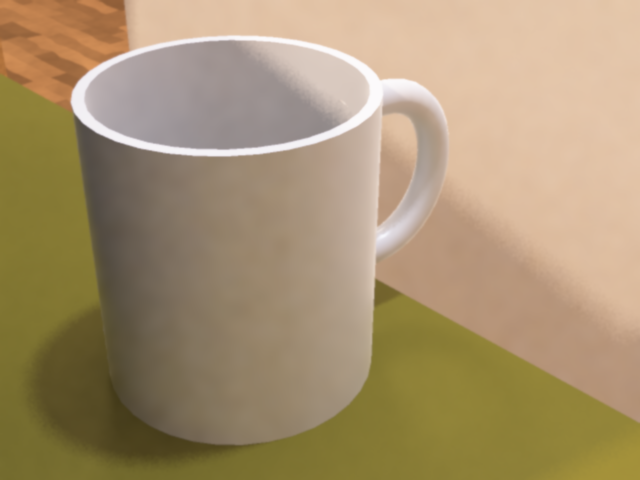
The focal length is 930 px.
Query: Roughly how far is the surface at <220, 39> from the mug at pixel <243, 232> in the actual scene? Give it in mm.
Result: about 77 mm
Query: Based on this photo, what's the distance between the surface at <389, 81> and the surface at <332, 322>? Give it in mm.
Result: about 73 mm
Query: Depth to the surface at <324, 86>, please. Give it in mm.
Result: about 262 mm
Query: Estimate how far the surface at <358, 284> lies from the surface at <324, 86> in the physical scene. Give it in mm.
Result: about 59 mm
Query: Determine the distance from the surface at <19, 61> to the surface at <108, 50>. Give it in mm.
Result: about 251 mm
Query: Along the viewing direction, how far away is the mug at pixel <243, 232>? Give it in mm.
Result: about 212 mm
